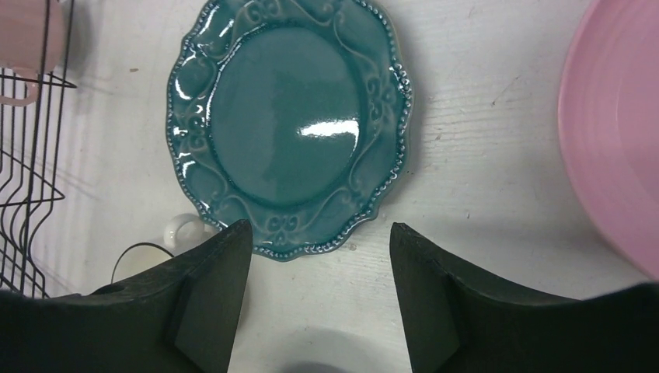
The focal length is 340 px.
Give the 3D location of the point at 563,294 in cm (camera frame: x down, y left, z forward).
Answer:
(6.2, -13.5, 19.0)

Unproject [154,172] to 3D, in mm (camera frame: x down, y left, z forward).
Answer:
(-13, 168, 327)

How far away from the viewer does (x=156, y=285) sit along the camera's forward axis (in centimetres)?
7.6

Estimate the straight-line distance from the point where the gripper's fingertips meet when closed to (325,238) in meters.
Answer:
0.079

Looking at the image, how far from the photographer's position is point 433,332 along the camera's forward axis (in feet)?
0.295

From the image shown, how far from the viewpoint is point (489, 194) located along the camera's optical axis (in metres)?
0.202

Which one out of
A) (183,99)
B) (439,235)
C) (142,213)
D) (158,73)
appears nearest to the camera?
(439,235)

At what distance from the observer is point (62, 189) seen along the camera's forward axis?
1.306 ft

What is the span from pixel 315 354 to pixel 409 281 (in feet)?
0.609

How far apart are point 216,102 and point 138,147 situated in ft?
0.390

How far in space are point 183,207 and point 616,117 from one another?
32.0 cm

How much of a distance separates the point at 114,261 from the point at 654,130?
1.497 ft

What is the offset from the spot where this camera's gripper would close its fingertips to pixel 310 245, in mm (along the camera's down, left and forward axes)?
(23, 8, 82)

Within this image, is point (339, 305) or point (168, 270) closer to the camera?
point (168, 270)

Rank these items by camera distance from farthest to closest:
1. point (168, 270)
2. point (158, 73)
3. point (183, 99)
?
point (158, 73), point (183, 99), point (168, 270)

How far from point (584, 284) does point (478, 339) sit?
0.168 meters

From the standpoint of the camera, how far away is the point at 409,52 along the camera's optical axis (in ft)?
0.705

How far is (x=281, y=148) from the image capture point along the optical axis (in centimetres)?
25.3

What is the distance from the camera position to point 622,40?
0.534ft

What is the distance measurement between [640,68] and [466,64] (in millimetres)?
81

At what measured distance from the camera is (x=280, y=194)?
10.08 inches

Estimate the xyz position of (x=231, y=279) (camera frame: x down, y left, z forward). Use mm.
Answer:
(32, 33, 116)

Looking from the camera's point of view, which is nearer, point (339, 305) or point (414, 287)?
point (414, 287)

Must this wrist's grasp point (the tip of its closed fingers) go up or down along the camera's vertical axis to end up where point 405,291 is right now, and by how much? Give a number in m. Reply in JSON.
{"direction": "down", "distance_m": 0.020}

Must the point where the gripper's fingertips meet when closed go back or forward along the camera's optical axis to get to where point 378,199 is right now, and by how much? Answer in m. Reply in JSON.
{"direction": "forward", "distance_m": 0.057}

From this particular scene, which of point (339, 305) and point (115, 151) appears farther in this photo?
point (115, 151)

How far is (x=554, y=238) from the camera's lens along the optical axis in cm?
18.9
